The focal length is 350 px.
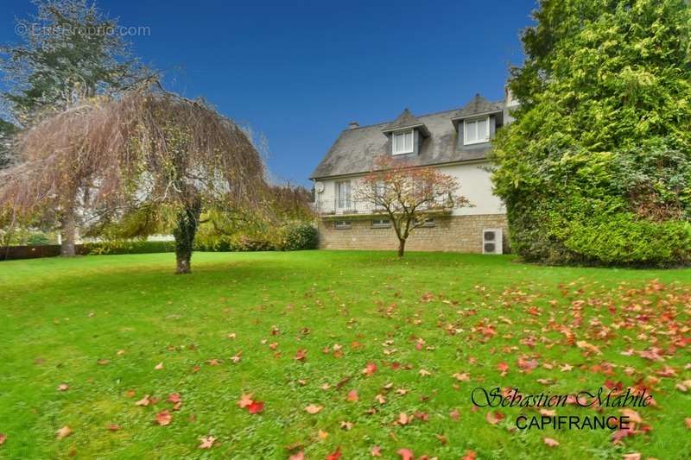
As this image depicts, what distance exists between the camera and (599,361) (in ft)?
10.8

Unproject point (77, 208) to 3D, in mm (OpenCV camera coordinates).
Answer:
(-6130, -494, 7910)

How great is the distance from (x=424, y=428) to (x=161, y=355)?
3.00 metres

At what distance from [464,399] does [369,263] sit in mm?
9975

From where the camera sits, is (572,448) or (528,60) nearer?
(572,448)

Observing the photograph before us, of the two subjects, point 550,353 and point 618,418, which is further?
point 550,353

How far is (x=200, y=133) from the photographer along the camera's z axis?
812 cm

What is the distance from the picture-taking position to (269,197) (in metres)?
9.34

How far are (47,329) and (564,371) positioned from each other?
252 inches

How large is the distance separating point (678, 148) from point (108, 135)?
1419 cm

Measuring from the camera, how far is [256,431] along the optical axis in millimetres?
2438

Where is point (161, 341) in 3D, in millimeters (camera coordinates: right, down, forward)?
(-2304, 1392, 4324)

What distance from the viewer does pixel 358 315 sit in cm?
524

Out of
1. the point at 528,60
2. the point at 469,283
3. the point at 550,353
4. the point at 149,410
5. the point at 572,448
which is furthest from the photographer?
the point at 528,60

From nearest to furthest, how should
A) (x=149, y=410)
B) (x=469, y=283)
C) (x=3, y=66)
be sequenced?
(x=149, y=410) < (x=469, y=283) < (x=3, y=66)

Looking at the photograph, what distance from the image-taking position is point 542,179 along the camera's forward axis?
35.5 feet

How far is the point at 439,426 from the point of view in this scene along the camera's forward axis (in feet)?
7.95

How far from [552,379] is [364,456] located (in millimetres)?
1851

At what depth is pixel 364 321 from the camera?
491 cm

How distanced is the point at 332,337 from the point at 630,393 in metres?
2.85

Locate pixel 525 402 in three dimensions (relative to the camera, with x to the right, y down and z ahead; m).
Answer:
(1.38, 1.33, 2.66)

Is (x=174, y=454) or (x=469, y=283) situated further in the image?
(x=469, y=283)

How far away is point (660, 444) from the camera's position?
2.14 meters
